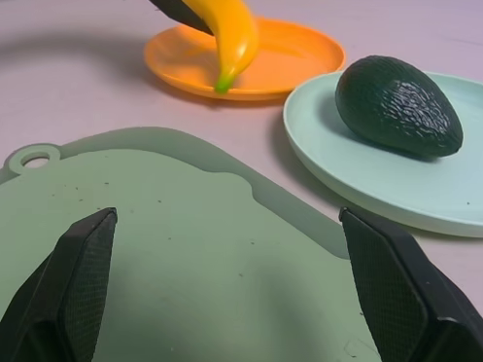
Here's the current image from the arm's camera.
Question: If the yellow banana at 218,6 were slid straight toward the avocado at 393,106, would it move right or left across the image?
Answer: right

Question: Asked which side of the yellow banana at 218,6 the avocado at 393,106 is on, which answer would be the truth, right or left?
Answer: right

